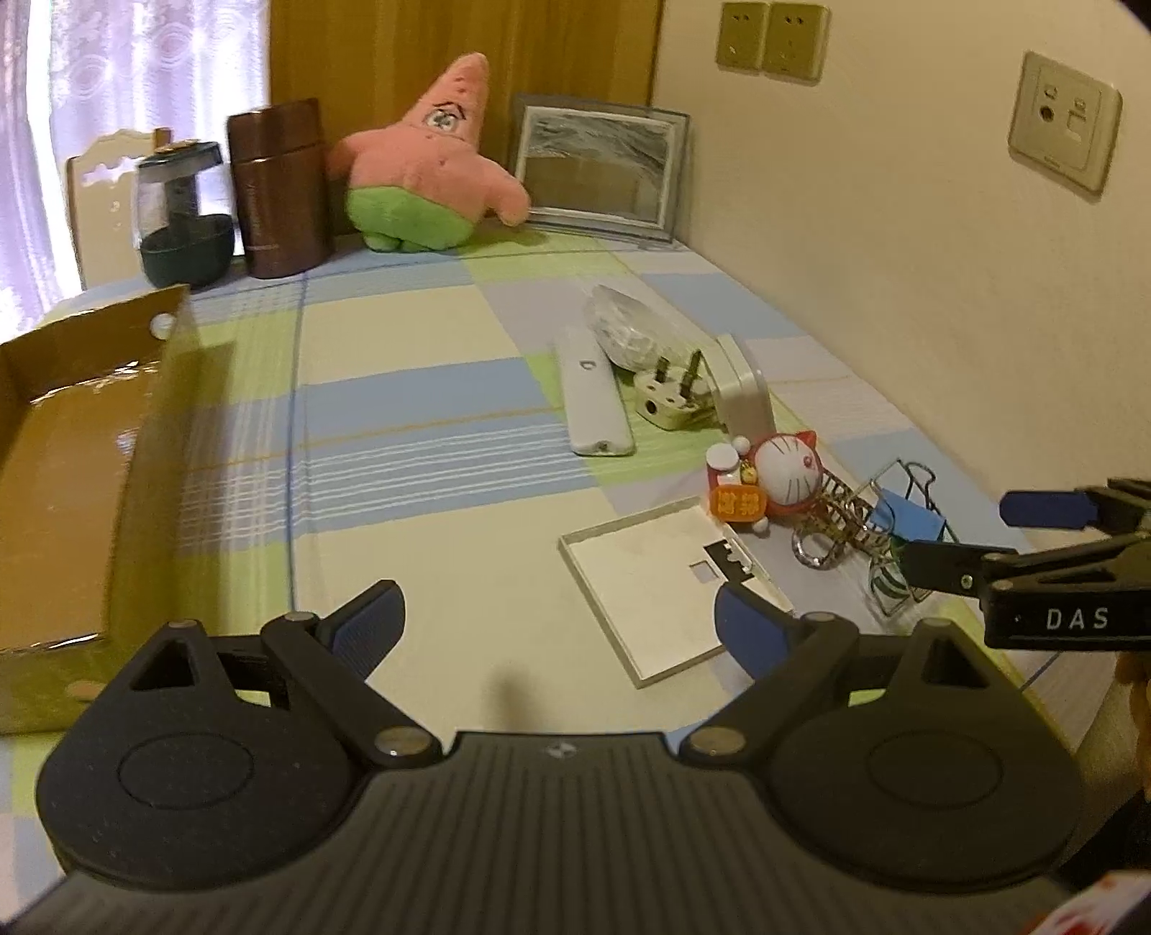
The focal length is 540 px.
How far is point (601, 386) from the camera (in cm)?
35.7
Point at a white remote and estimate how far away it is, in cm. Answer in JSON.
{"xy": [597, 426], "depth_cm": 32.9}
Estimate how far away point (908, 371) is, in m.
0.385
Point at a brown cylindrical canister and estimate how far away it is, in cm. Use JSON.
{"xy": [273, 144], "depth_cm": 42.2}
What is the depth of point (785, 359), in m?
0.436
